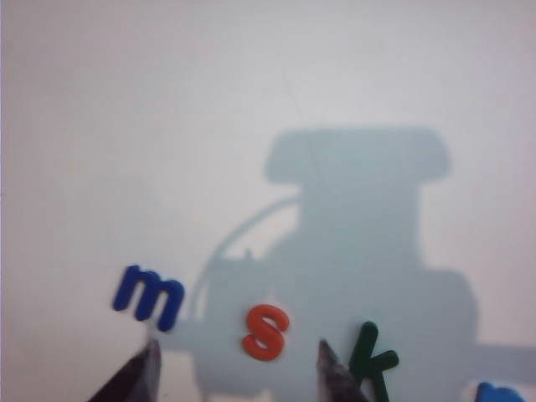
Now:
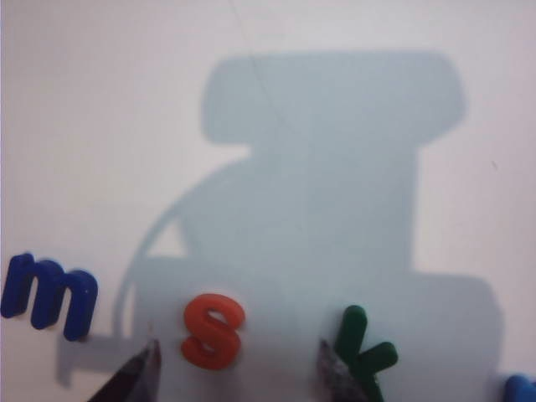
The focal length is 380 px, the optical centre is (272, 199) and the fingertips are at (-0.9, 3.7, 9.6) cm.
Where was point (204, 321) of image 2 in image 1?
[260, 324]
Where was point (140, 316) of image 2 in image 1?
[211, 313]
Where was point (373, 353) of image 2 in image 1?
[381, 357]
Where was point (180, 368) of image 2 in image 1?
[240, 359]
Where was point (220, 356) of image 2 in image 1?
[270, 351]
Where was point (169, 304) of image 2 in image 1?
[235, 308]
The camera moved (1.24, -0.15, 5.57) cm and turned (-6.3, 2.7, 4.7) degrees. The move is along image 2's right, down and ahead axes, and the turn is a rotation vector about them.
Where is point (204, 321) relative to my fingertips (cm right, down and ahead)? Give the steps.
Match in image 1: (260, 324)
Lens distortion: small
With the camera's turn undone = (260, 324) rotated by (6.3, -2.7, -4.7) degrees = (251, 281)
Disparity in x = 251 - 204 = 47 px
Pixels from centre = 251 - 272 = -21 px
Depth = (focal length * move right - pixels from centre * move ahead) / disparity = (380 * 1.24 - (-21) * 5.57) / 47 = (471.2 - (-116.97)) / 47 = 588.17 / 47 = 12.5 cm
Right of the camera = (x - centre x) * depth / focal length = (204 - 272) * 12.5 / 380 = -2.2 cm
Down from the camera = (y - centre y) * depth / focal length = (321 - 199) * 12.5 / 380 = 4.0 cm
From the fingertips = (right, down, depth) - fingertips = (-2.2, 4.0, 12.5) - (-0.9, 3.7, 9.6) = (-1.3, 0.3, 2.9) cm
Between the fingers? no
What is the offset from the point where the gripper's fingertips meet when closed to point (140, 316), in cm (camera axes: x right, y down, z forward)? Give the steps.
Match in image 1: (211, 313)
Lens distortion: small
With the camera's turn undone = (211, 313) rotated by (6.3, -2.7, -4.7) degrees = (202, 275)
Disparity in x = 202 - 140 = 62 px
Pixels from centre = 202 - 272 = -70 px
Depth = (focal length * move right - pixels from centre * move ahead) / disparity = (380 * 1.24 - (-70) * 5.57) / 62 = (471.2 - (-389.9)) / 62 = 861.1 / 62 = 13.9 cm
Right of the camera = (x - centre x) * depth / focal length = (140 - 272) * 13.9 / 380 = -4.8 cm
Down from the camera = (y - centre y) * depth / focal length = (316 - 199) * 13.9 / 380 = 4.3 cm
From the fingertips = (right, down, depth) - fingertips = (-4.8, 4.3, 13.9) - (-0.9, 3.7, 9.6) = (-3.9, 0.6, 4.3) cm
Between the fingers? no
